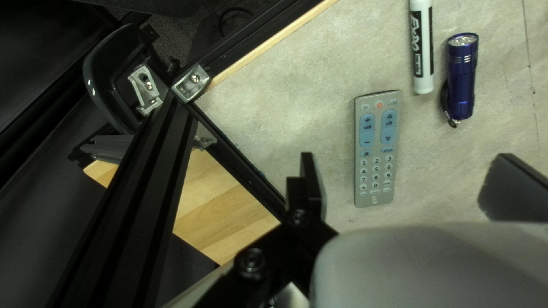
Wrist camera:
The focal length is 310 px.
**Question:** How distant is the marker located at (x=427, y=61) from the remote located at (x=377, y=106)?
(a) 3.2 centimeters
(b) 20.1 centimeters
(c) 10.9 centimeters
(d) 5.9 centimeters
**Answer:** d

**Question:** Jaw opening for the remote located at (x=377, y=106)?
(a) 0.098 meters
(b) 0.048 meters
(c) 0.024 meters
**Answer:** b

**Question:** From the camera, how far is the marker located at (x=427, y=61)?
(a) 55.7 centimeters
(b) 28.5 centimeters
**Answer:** b

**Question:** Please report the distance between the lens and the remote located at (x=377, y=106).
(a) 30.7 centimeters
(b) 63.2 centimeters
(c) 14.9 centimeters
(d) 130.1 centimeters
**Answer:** a

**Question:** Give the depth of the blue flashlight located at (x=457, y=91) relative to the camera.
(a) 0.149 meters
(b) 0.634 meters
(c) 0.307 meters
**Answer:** c

